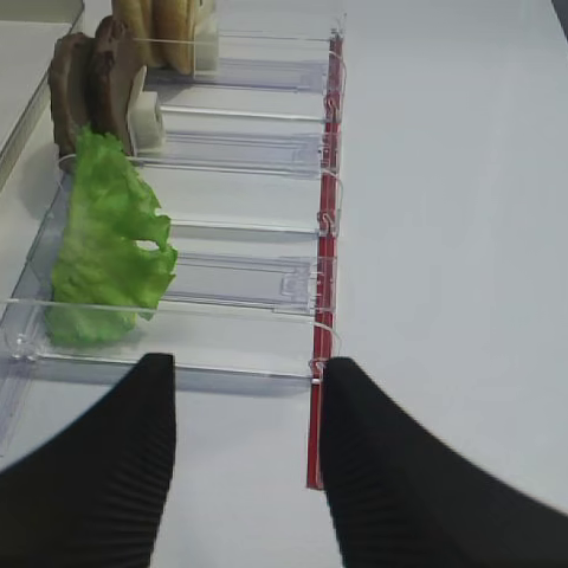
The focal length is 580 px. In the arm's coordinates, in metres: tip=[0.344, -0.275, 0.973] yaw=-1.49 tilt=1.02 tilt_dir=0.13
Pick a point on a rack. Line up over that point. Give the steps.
Rack: pixel (231, 285)
Where the gripper would land: (283, 554)
Error right in the image ≈ -0.027 m
Error up in the image ≈ 0.150 m
Image right, in the arm's axes = (cos(yaw), sin(yaw)) = (cos(-1.49), sin(-1.49)) = (0.081, -0.997)
Image up, in the arm's axes = (-sin(yaw), cos(yaw)) = (0.997, 0.081)
Move = error right × image right + error up × image up = -0.027 × (0.081, -0.997) + 0.150 × (0.997, 0.081) = (0.147, 0.039) m
Goal = tip + move = (0.344, -0.275) + (0.147, 0.039) = (0.491, -0.236) m
Length of the move = √(0.147² + 0.039²) = 0.152 m
Lined up already (within 0.02 m)? 0.152 ≥ 0.02, so no
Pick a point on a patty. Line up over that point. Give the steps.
Patty: pixel (70, 83)
Where the gripper would land: (283, 554)
Error right in the image ≈ -0.113 m
Error up in the image ≈ 0.236 m
Image right, in the arm's axes = (cos(yaw), sin(yaw)) = (cos(-1.49), sin(-1.49)) = (0.081, -0.997)
Image up, in the arm's axes = (-sin(yaw), cos(yaw)) = (0.997, 0.081)
Move = error right × image right + error up × image up = -0.113 × (0.081, -0.997) + 0.236 × (0.997, 0.081) = (0.226, 0.132) m
Goal = tip + move = (0.344, -0.275) + (0.226, 0.132) = (0.570, -0.143) m
Length of the move = √(0.226² + 0.132²) = 0.262 m
Lined up already (within 0.02 m)? 0.262 ≥ 0.02, so no
